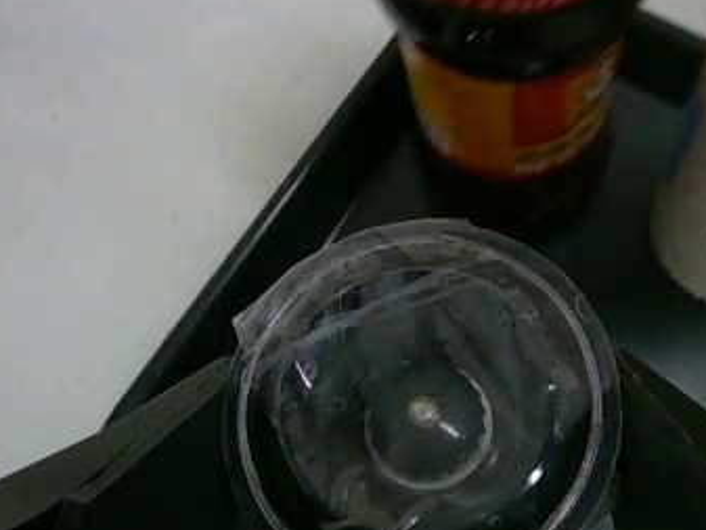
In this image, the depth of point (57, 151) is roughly 12.6 in.
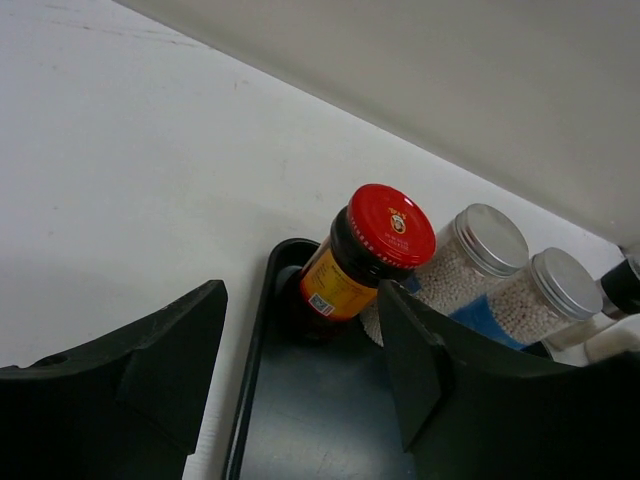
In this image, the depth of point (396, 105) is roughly 24.4 in.
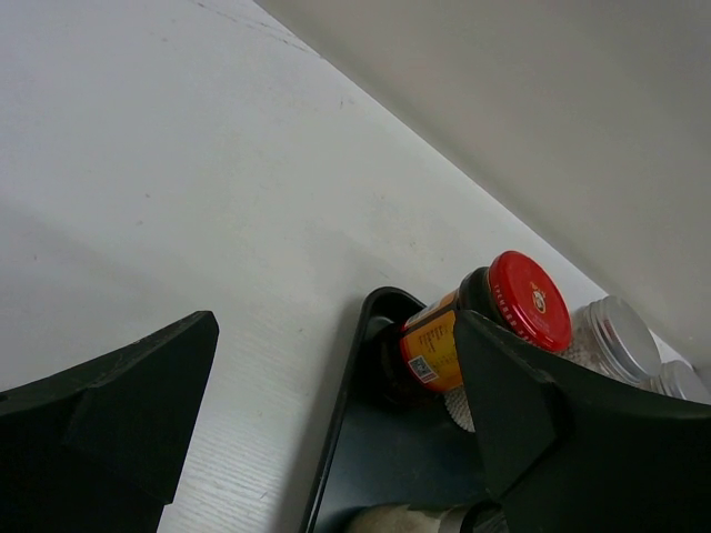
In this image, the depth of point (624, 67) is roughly 19.9 in.
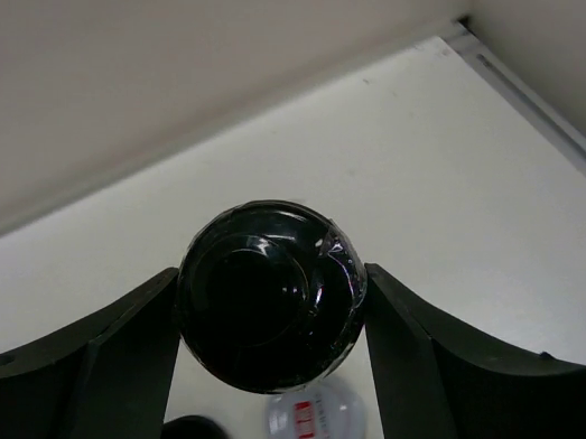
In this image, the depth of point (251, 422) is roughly 14.1 in.
